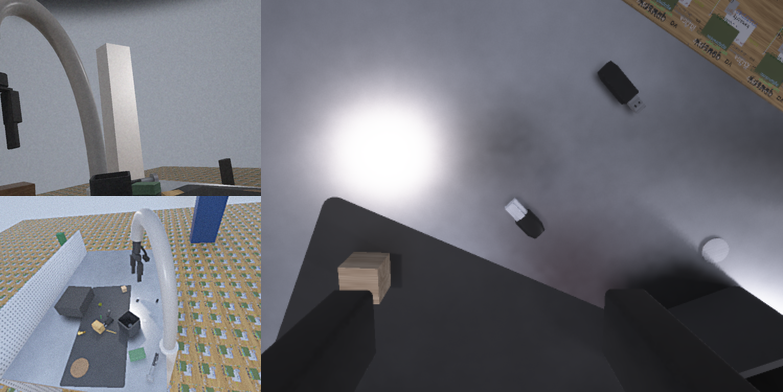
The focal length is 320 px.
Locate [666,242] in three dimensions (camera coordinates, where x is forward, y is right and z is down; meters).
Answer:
(0.294, 0.124, 0.040)

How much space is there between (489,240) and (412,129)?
0.367 feet

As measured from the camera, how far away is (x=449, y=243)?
27.6 centimetres

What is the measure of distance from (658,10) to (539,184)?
814mm

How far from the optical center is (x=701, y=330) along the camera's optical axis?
0.904 feet

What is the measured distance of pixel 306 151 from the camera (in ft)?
0.81

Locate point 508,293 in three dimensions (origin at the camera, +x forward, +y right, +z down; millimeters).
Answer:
(292, -13, 88)

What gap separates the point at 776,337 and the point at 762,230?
91mm

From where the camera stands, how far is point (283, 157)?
0.25 meters

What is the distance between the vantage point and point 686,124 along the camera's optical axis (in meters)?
0.27

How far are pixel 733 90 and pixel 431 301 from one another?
30.3cm

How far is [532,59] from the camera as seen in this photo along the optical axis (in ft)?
0.81

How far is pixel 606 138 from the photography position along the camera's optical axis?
0.877 ft

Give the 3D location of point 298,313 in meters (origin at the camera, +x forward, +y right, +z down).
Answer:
(0.278, -0.204, 0.107)

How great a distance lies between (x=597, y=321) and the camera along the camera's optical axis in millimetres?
306

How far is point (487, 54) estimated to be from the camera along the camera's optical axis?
0.24 m
